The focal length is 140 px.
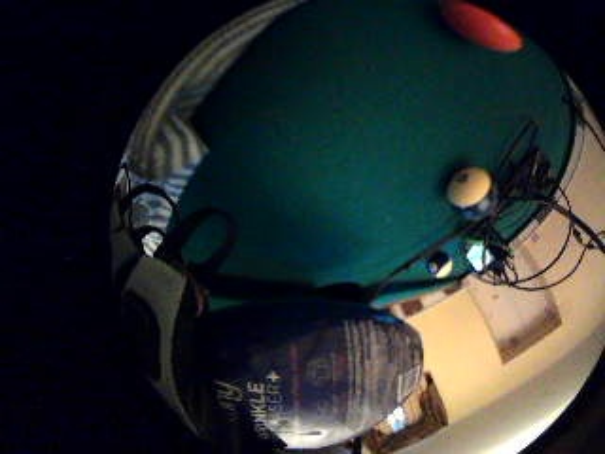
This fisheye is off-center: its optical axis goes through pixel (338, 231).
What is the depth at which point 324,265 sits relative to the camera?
0.669 ft

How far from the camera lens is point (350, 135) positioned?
0.09 meters

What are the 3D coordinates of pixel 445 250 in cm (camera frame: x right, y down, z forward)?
(26.0, 4.6, 29.5)

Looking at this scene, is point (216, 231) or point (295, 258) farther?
point (295, 258)

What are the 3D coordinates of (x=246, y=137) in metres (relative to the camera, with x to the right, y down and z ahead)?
(-0.061, -0.064, 0.073)

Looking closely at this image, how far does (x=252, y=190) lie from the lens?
102mm

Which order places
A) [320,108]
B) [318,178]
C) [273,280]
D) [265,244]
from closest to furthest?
[320,108]
[318,178]
[265,244]
[273,280]

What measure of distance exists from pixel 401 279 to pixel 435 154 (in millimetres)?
314

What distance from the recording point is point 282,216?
128 mm

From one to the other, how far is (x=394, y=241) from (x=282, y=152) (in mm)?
178

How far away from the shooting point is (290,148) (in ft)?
0.29

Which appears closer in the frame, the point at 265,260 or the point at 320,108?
the point at 320,108

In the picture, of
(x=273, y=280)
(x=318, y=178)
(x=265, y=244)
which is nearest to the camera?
(x=318, y=178)

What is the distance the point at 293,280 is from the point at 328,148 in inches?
7.70

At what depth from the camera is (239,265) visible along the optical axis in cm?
16.2

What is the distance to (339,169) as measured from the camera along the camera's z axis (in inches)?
4.24

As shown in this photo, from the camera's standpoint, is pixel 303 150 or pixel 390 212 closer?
pixel 303 150

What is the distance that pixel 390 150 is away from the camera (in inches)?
4.05

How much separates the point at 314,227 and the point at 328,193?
0.04m

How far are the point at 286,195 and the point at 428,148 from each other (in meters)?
0.13

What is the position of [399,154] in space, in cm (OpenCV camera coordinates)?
(5.2, -6.6, 10.6)

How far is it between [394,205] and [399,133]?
0.249ft

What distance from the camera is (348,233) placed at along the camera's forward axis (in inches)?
6.53
